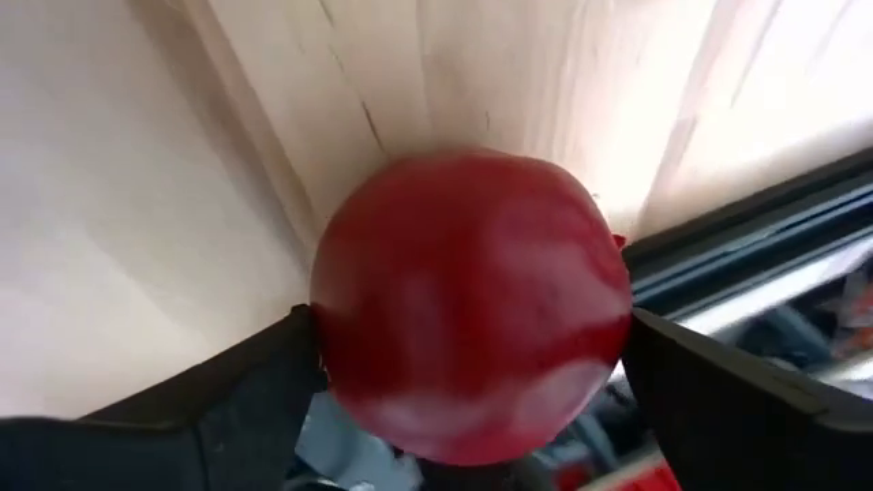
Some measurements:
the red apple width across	7 centimetres
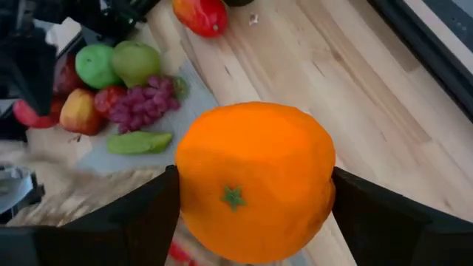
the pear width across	8 centimetres
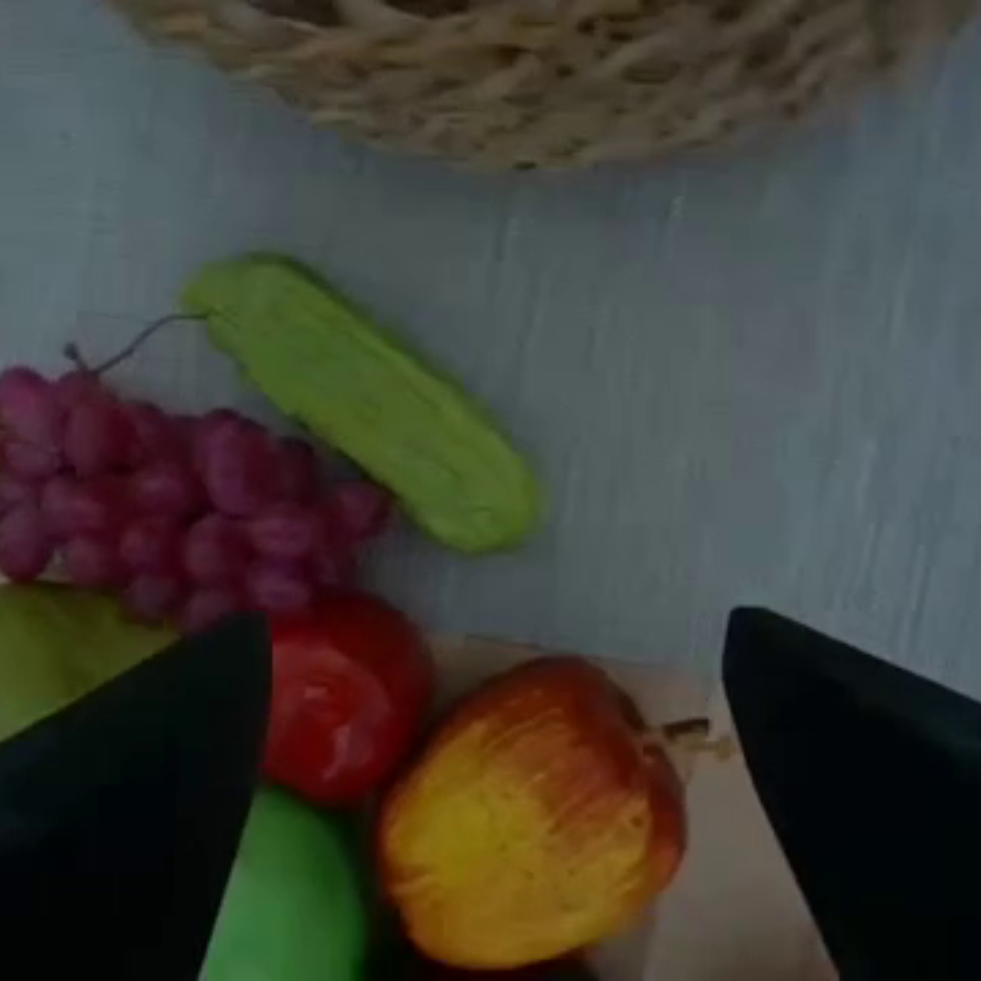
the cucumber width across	4 centimetres
